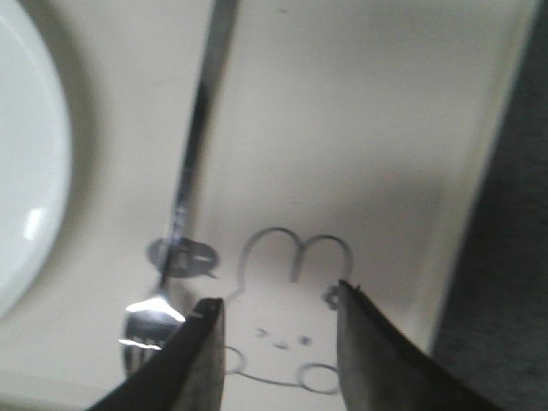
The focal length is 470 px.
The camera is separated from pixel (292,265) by 8.1 inches.
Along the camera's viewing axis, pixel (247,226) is 8.1 inches out.
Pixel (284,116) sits 7.9 inches from the camera.
